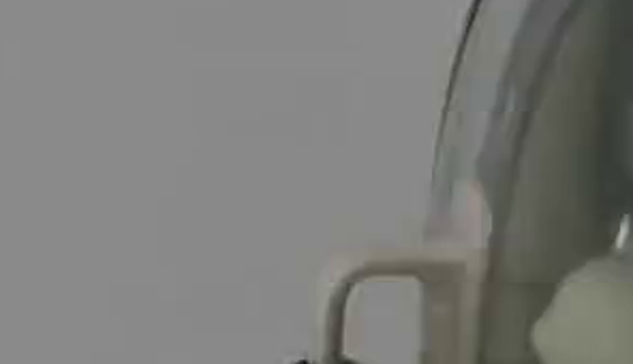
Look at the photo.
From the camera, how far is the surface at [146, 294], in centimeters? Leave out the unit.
46.3
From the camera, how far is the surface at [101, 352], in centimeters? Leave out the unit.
46.7
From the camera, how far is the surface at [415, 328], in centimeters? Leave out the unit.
47.7
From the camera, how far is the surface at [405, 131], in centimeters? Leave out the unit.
45.8
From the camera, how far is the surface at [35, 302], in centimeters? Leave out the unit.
46.0
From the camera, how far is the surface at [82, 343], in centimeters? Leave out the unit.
46.5
